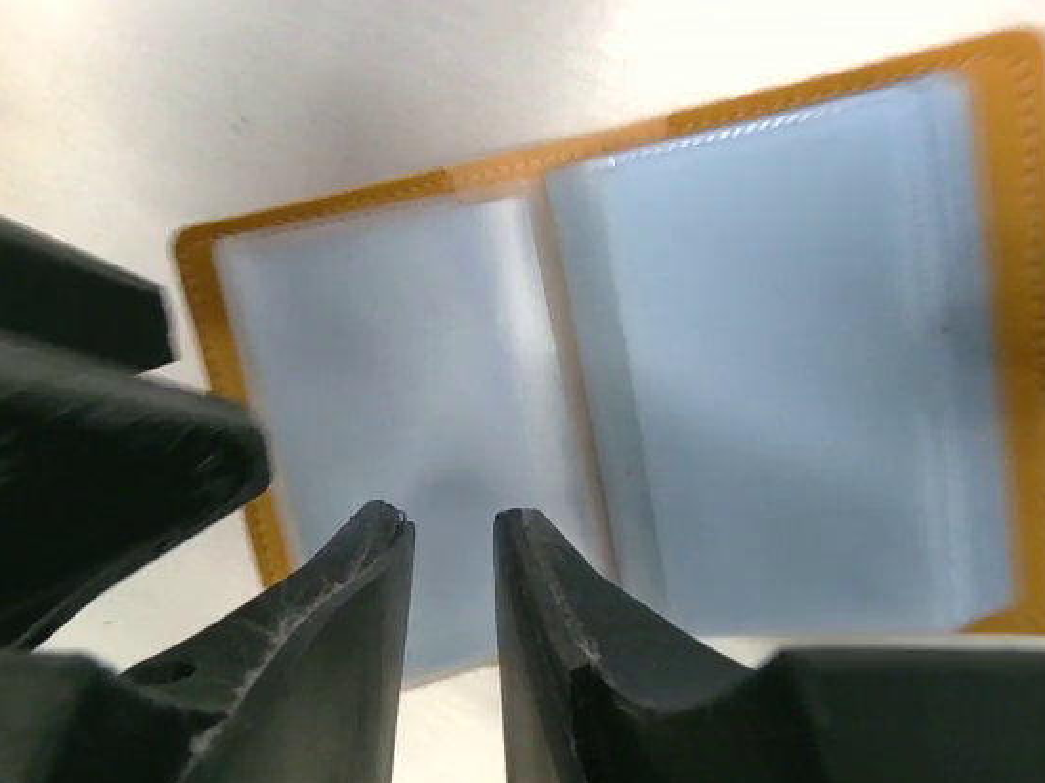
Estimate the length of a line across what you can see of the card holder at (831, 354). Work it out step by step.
Real size ≈ 10.0 cm
Opposite edges: (654, 120), (777, 630)
Size in the image = √((777 − 654)² + (630 − 120)²) = 525 px
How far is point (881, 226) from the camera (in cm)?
13.5
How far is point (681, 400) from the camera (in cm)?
15.2
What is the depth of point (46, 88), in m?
0.20
